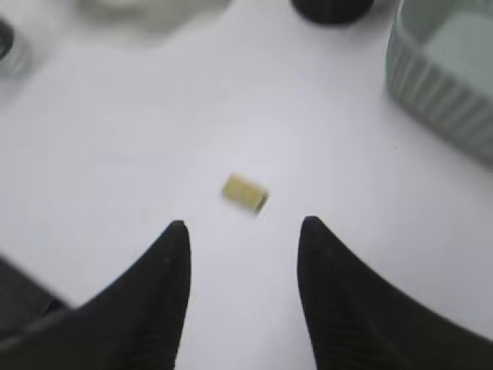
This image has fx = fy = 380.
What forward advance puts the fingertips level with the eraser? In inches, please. 6.8 inches.
